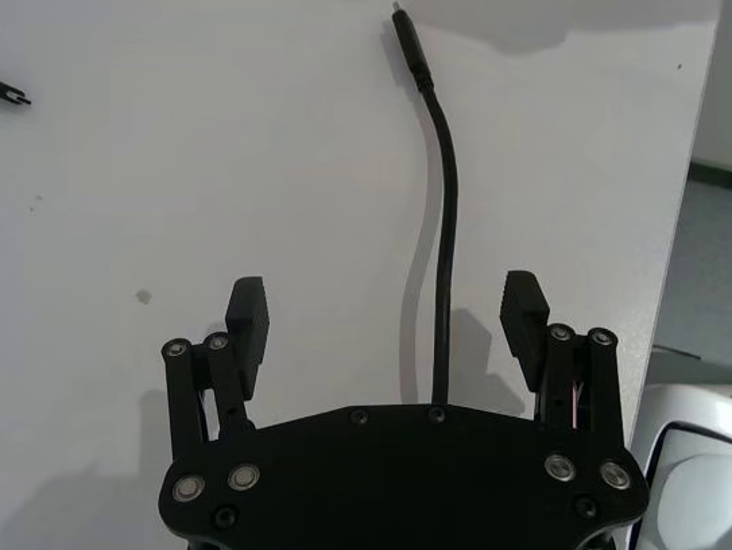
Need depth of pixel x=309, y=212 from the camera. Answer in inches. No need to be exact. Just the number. 9
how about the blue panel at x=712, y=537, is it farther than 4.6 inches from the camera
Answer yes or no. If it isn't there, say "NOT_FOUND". NOT_FOUND
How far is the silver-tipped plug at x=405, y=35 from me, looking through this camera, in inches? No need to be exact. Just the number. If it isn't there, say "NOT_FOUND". 10
